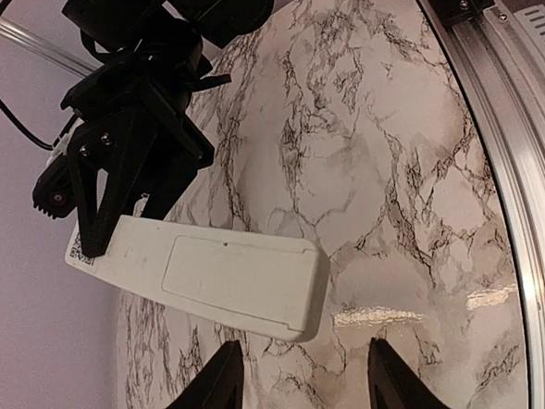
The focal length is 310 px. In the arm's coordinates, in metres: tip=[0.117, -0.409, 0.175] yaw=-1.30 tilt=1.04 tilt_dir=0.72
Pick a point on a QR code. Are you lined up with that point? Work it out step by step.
QR code: at (77, 254)
Spot straight below the gripper: (434, 335)
Gap right in the image ~ -0.117 m
Gap up in the image ~ 0.041 m
Image right, in the arm's axes = (cos(yaw), sin(yaw)) = (cos(-1.30), sin(-1.30)) = (0.267, -0.964)
Image up, in the arm's axes = (-sin(yaw), cos(yaw)) = (0.964, 0.267)
Move = gap right * image right + gap up * image up = -0.117 * (0.267, -0.964) + 0.041 * (0.964, 0.267) = (0.008, 0.124) m
Target = tip + move = (0.117, -0.409) + (0.008, 0.124) = (0.125, -0.285) m
Distance to move = sqrt(0.008**2 + 0.124**2) = 0.124 m
Lined up (within 0.02 m)? 0.124 >= 0.02, so no
